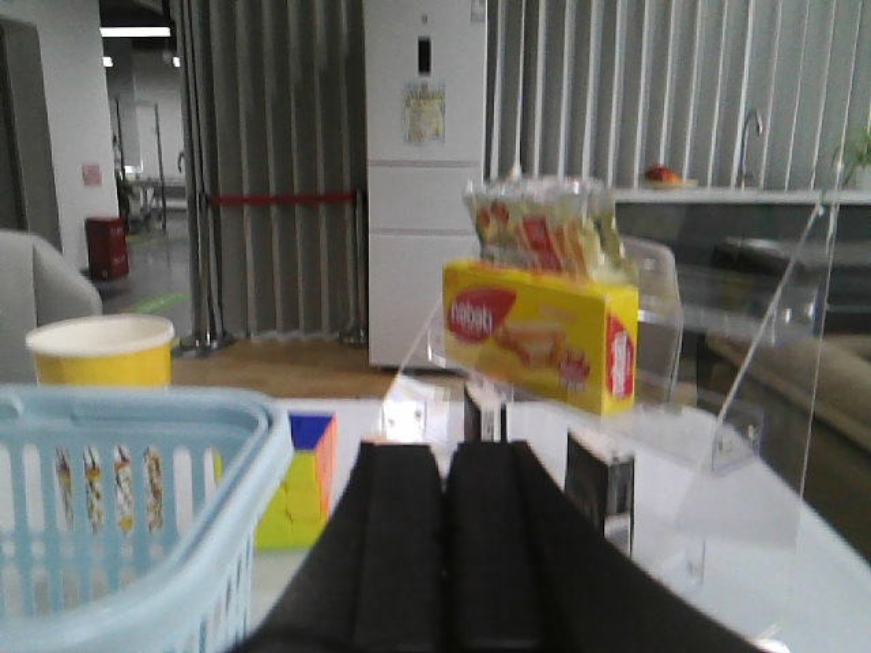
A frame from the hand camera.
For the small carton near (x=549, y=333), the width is 97 millimeters.
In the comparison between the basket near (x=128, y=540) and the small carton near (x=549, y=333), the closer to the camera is the basket.
